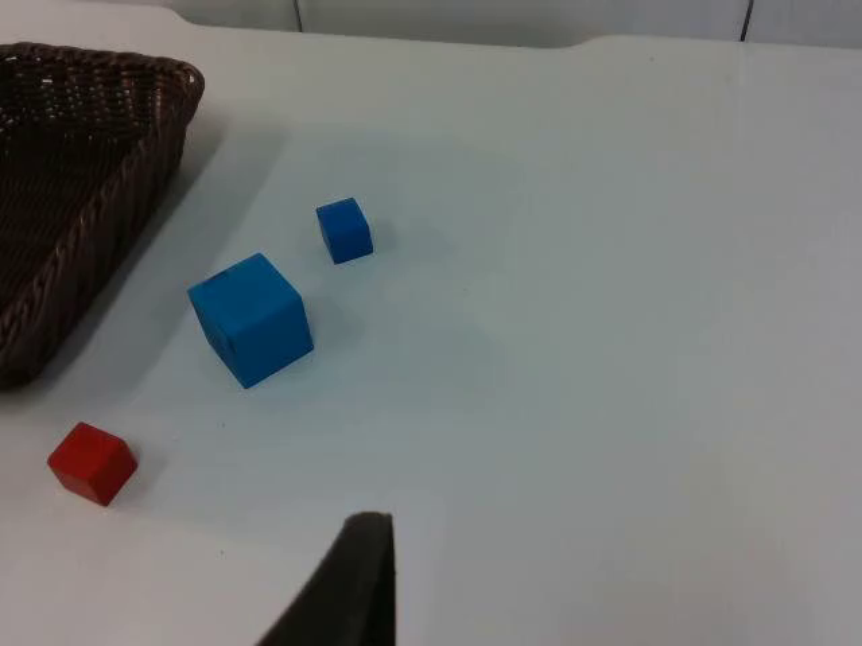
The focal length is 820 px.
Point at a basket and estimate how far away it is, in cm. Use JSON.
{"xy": [136, 175], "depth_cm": 53.2}
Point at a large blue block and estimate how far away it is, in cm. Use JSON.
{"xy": [249, 319], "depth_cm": 46.1}
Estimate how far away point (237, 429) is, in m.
0.476
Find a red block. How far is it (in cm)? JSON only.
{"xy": [90, 462], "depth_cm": 43.4}
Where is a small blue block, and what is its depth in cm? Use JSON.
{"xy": [344, 232], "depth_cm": 54.3}
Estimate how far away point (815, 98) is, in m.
0.651
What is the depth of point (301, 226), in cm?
58.7
